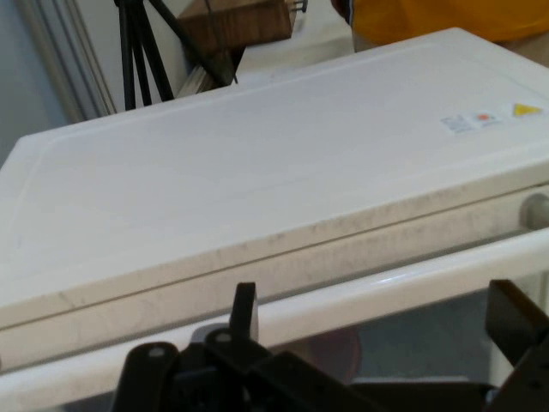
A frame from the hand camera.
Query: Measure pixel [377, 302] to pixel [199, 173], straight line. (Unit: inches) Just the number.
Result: 7.5
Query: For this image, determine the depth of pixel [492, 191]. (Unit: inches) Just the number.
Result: 13.2
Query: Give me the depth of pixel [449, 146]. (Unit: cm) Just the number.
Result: 37.0
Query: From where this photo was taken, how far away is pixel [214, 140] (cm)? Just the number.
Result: 47.4
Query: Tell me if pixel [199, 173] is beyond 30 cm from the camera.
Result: Yes
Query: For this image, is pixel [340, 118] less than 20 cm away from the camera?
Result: No
